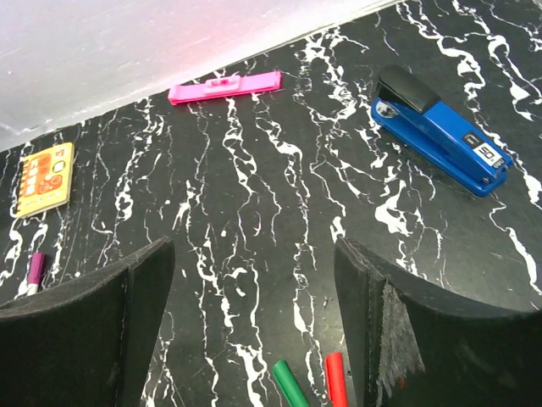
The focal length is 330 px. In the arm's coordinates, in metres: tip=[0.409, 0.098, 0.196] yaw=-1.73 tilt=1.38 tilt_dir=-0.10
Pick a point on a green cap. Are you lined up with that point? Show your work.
Green cap: at (283, 375)
Spot straight below the gripper: (319, 313)
Gap right in the picture: about -0.033 m
Gap up in the picture: about -0.050 m
Picture right, in the arm's axes = (cos(yaw), sin(yaw)) = (cos(-1.73), sin(-1.73)) = (-0.159, -0.987)
Picture up, in the arm's axes = (-sin(yaw), cos(yaw)) = (0.987, -0.159)
Move = gap right * picture right + gap up * picture up = -0.033 * (-0.159, -0.987) + (-0.050) * (0.987, -0.159) = (-0.044, 0.041) m
Target = tip + move = (0.409, 0.098) + (-0.044, 0.041) = (0.365, 0.139) m
Length of the move = sqrt((-0.044)^2 + 0.041^2) = 0.060 m
Lined up (within 0.02 m)? 0.060 >= 0.02, so no
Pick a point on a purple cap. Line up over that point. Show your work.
Purple cap: at (38, 258)
Spot straight below the gripper: (319, 313)
Gap right in the picture: about -0.340 m
Gap up in the picture: about 0.084 m
Picture right, in the arm's axes = (cos(yaw), sin(yaw)) = (cos(-1.73), sin(-1.73)) = (-0.159, -0.987)
Picture up, in the arm's axes = (-sin(yaw), cos(yaw)) = (0.987, -0.159)
Move = gap right * picture right + gap up * picture up = -0.340 * (-0.159, -0.987) + 0.084 * (0.987, -0.159) = (0.137, 0.322) m
Target = tip + move = (0.409, 0.098) + (0.137, 0.322) = (0.546, 0.420) m
Length of the move = sqrt(0.137^2 + 0.322^2) = 0.350 m
Lined up already (within 0.02 m)? 0.350 >= 0.02, so no
